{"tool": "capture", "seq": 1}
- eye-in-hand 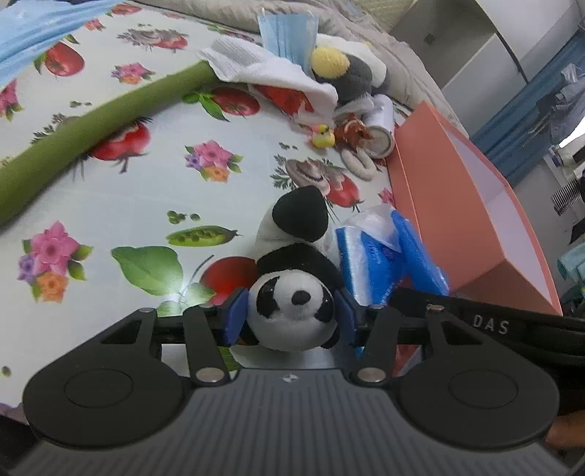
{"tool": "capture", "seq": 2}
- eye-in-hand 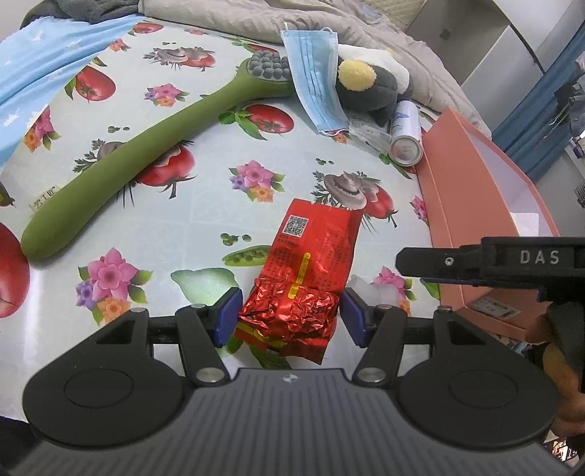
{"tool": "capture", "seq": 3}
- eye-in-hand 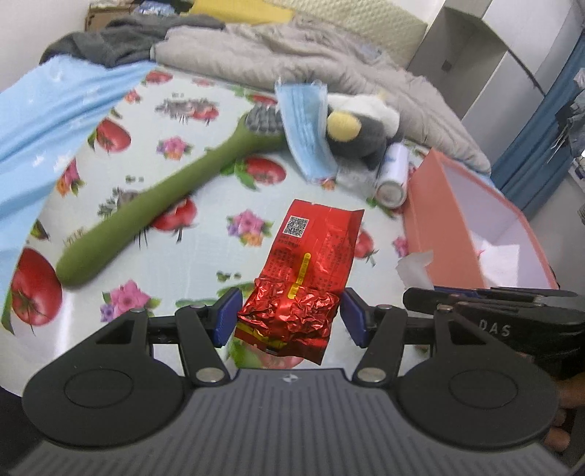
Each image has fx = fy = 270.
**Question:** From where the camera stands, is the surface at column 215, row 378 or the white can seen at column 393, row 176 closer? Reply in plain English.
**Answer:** The surface at column 215, row 378 is closest.

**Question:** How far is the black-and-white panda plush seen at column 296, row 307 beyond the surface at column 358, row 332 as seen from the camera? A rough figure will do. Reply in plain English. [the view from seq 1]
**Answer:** Around 30 mm, I think.

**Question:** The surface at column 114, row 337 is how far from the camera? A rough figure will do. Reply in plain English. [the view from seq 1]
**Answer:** Somewhere near 71 mm.

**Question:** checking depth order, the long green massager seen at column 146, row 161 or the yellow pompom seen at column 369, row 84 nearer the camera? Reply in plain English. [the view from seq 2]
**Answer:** Closer: the long green massager

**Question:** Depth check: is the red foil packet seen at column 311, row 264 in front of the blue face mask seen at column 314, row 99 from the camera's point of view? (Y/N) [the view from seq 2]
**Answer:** Y

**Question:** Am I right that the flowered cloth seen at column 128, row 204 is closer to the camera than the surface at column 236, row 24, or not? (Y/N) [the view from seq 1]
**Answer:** Y

